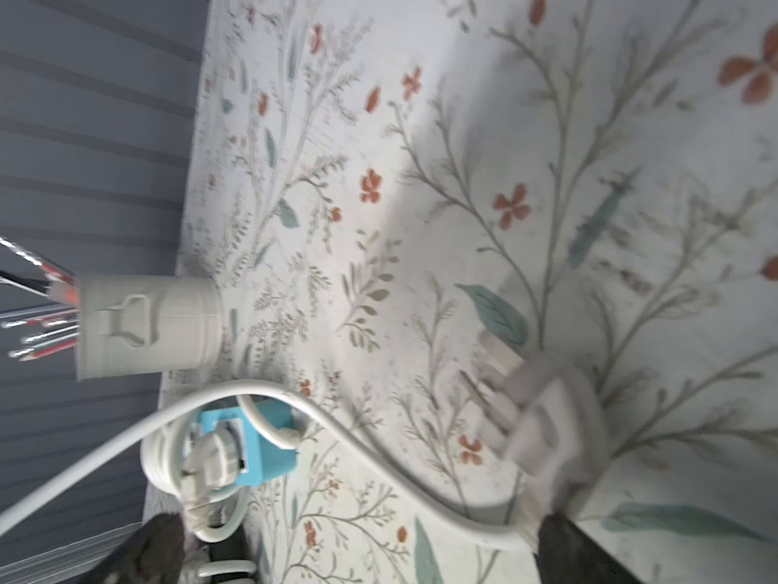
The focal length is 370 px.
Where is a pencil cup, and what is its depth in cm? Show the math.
Position in the image: (149, 320)
Endpoints: (149, 276), (149, 372)
Span in the image = 372 - 276 = 96 px
Actual span ~ 8.2 cm
Distance = focal length * actual span / span in the image = 370 * 8.2 / 96 = 31.6 cm
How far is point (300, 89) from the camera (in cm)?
23.5
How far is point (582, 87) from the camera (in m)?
0.111
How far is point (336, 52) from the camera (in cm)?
20.4
